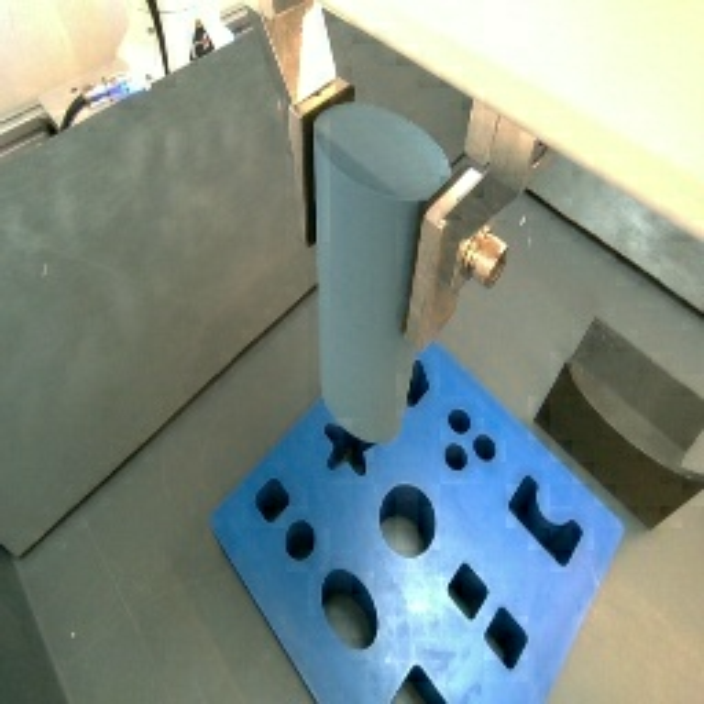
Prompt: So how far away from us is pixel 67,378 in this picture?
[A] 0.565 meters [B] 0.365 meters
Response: B

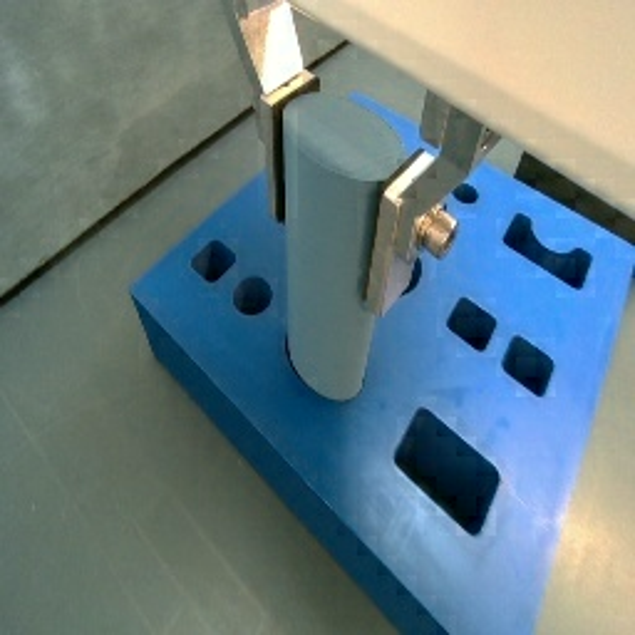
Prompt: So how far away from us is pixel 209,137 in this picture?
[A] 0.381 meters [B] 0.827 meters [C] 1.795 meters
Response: A

